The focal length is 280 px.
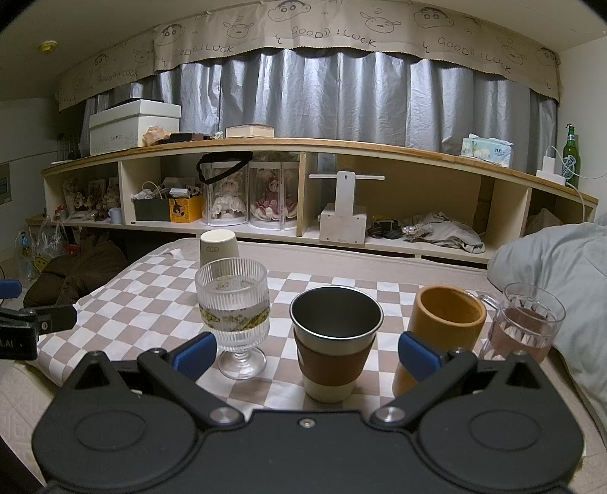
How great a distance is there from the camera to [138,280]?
0.475 m

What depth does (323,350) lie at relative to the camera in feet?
0.749

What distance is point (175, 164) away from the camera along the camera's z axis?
3.585 ft

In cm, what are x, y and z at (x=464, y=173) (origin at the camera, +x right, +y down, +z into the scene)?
(57.2, -33.5, 90.2)

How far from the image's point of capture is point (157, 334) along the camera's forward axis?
0.351 metres

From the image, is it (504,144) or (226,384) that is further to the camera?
(504,144)

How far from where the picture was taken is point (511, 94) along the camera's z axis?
76.3 cm

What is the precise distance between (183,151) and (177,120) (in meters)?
0.338

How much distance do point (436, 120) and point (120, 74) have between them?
153.0 centimetres

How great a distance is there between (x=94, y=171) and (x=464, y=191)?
1.801 m

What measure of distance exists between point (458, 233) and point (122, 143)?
1215 mm

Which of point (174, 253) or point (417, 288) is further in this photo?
point (174, 253)

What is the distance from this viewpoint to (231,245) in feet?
1.352

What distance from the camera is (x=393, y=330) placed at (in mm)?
386

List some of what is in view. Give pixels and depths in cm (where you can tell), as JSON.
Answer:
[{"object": "grey pillow", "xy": [562, 273]}, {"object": "ribbed stemmed glass", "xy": [233, 315]}, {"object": "glass mug", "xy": [525, 323]}, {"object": "orange cup", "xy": [444, 327], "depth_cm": 21.1}, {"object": "brown-sleeved metal cup", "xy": [336, 341], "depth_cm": 22.0}]

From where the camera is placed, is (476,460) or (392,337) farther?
(392,337)

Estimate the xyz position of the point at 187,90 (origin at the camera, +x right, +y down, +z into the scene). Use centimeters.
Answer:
(-53.4, -75.0, 97.9)

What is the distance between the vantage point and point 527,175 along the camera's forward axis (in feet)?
2.080
